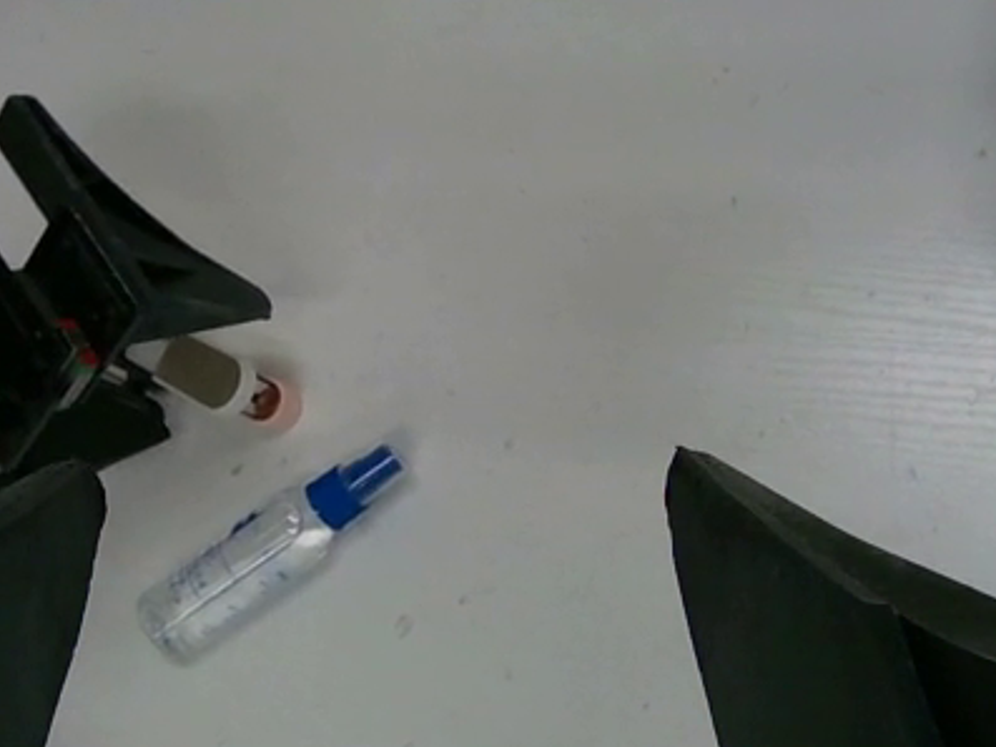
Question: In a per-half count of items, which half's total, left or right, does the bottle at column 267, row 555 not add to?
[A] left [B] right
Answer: [B] right

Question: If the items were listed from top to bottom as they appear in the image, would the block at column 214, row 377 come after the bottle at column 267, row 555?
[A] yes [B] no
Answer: [B] no

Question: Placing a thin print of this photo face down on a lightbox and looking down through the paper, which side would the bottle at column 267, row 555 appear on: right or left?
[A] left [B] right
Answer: [B] right

